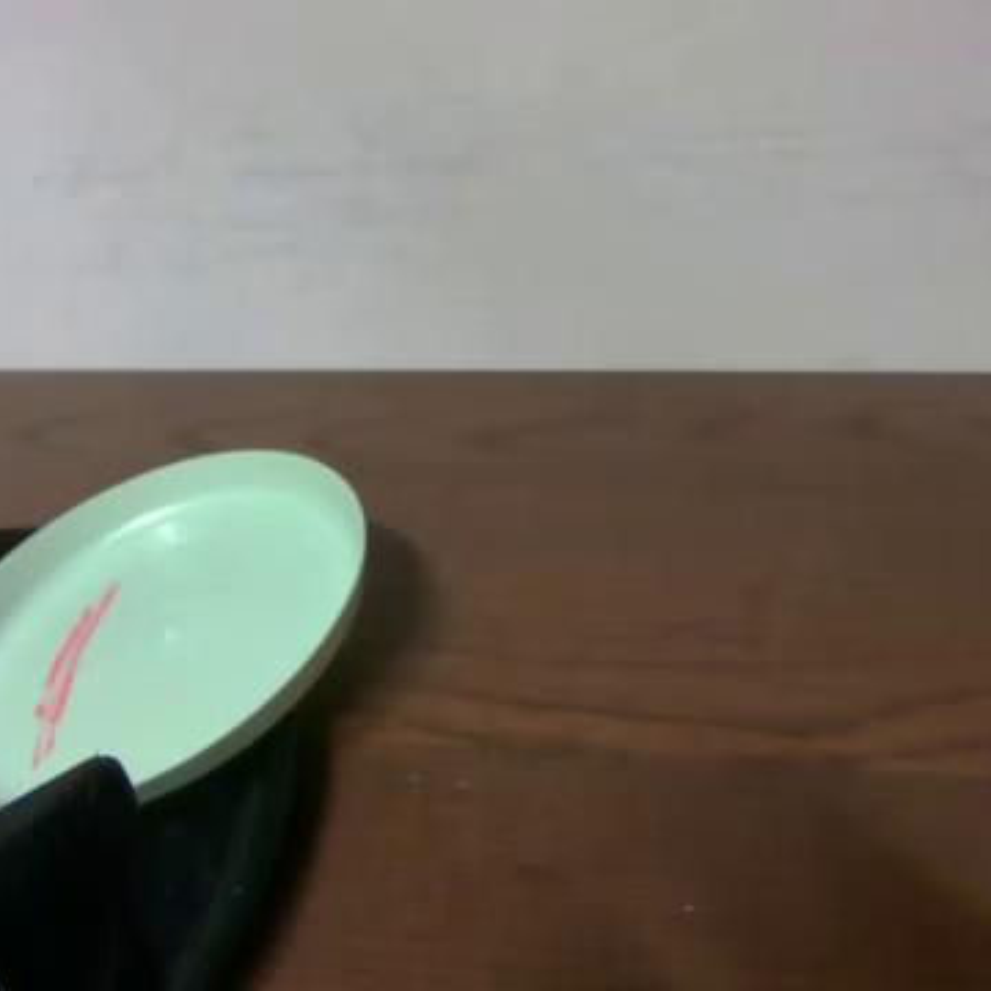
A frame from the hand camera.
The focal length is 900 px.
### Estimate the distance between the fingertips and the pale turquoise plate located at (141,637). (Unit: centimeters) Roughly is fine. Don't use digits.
Thirty-two centimetres.

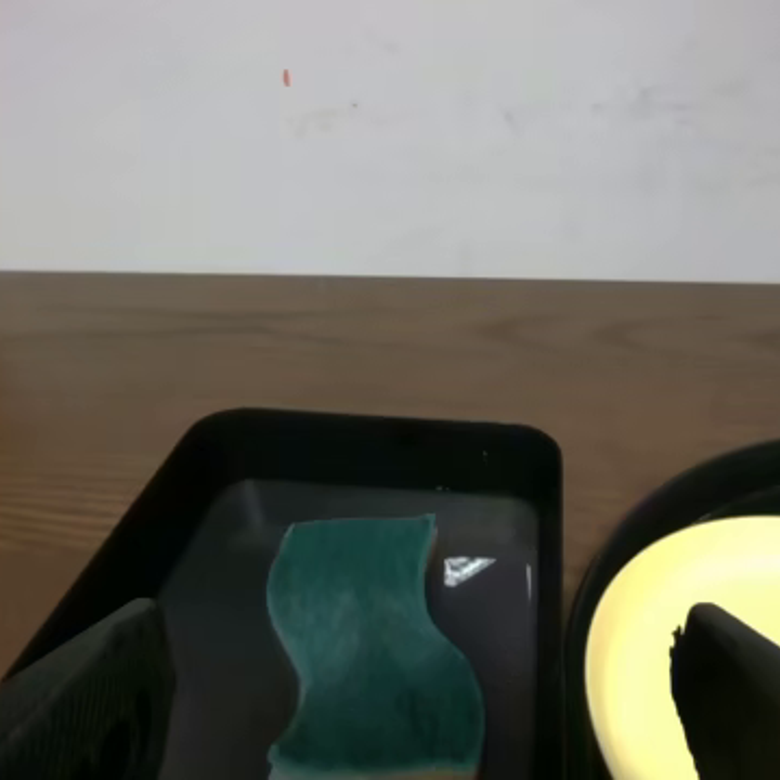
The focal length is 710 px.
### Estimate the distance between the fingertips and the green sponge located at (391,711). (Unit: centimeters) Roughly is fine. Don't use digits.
Fifteen centimetres.

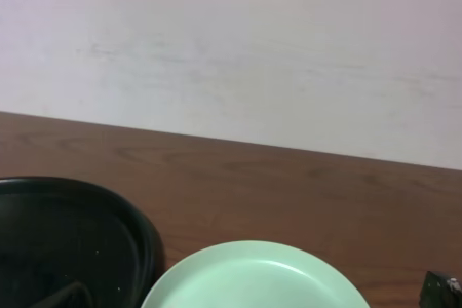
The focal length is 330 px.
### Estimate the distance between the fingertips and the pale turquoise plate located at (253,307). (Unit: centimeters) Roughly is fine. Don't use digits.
Twenty-one centimetres.

